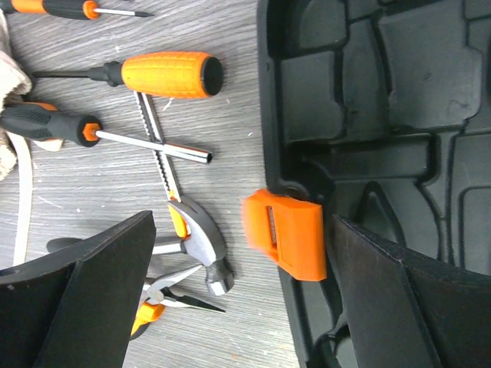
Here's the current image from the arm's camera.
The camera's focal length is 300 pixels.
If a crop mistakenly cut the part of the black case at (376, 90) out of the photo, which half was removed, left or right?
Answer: Right
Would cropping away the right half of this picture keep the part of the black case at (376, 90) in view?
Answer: No
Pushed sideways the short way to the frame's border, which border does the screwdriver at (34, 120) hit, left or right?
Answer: Left
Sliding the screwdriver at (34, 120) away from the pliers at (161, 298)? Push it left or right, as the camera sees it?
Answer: Left
